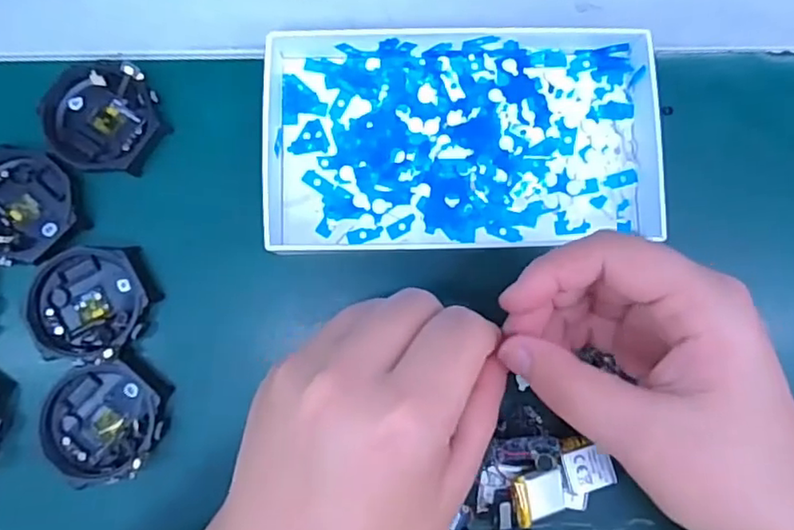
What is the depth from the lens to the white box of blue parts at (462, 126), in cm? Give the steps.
Opposite edges: (261, 139), (661, 139)
Actual span across the line of sight: about 18.7 cm
Apparent span = 661 - 261 = 400 px
Focal length: about 620 px
Distance from the camera = focal length * actual span / apparent span = 620 * 18.7 / 400 = 29.0 cm
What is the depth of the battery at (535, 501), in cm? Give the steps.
Opposite edges: (513, 504), (565, 492)
Actual span across the line of sight: about 2.3 cm
Apparent span = sqrt((565 - 513)^2 + (504 - 492)^2) = 53 px
Distance from the camera = focal length * actual span / apparent span = 620 * 2.3 / 53 = 26.9 cm
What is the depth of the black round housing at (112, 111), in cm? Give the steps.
Opposite edges: (40, 118), (165, 118)
Actual span across the line of sight: about 5.9 cm
Apparent span = 165 - 40 = 125 px
Distance from the camera = focal length * actual span / apparent span = 620 * 5.9 / 125 = 29.3 cm
